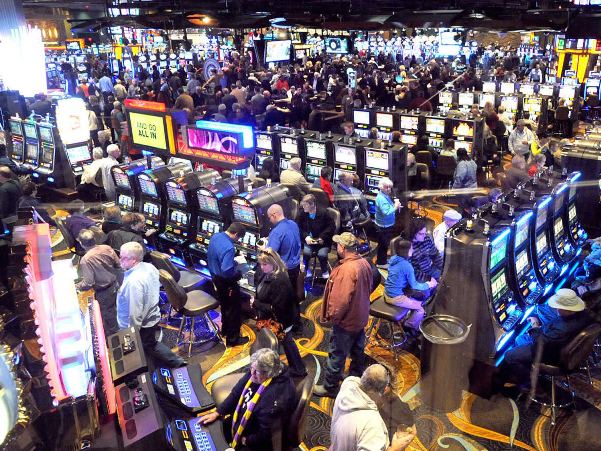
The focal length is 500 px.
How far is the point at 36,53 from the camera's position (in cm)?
1507

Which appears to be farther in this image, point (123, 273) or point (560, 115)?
point (560, 115)

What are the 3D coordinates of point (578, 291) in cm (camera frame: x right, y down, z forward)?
(287, 68, 494)

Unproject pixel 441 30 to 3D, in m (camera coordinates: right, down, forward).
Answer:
(7.99, -11.05, 27.56)

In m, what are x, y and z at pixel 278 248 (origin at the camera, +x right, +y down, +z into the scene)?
(-0.25, 0.27, 6.02)

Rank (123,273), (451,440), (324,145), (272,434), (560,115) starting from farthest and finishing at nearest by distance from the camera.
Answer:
(560,115)
(324,145)
(123,273)
(451,440)
(272,434)

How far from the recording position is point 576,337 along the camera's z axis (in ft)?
14.2

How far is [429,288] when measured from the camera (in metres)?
5.54

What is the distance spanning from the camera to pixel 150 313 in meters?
5.18

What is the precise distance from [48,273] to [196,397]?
5.63 ft

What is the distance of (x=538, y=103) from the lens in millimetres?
14165

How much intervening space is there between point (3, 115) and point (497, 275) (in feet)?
41.4

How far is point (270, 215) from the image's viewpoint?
242 inches

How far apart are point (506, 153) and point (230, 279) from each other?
9864 millimetres

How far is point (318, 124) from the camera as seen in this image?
13446mm

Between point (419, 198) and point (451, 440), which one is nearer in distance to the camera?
point (451, 440)

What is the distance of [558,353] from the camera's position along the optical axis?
14.5 feet

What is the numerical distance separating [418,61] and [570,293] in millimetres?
29158

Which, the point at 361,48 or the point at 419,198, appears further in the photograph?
the point at 361,48

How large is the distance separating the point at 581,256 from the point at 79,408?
598cm

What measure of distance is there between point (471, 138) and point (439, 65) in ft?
48.2

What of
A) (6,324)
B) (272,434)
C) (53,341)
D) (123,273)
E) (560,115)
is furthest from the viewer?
(560,115)

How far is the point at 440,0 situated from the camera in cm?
1369
